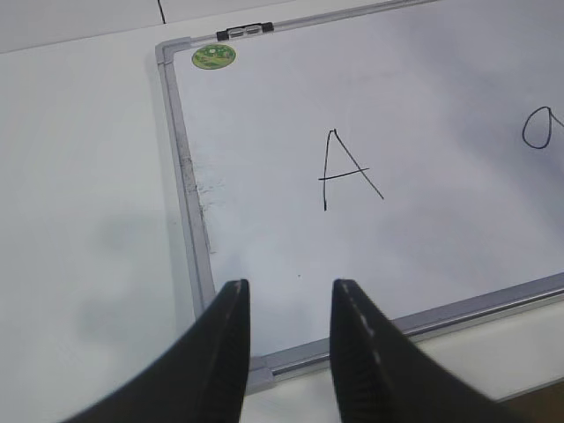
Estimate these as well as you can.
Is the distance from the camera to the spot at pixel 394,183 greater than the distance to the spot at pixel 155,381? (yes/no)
yes

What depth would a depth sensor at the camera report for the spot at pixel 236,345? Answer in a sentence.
The spot at pixel 236,345 sits about 0.095 metres away.

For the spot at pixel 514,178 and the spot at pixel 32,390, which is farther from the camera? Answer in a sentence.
The spot at pixel 514,178 sits farther back.

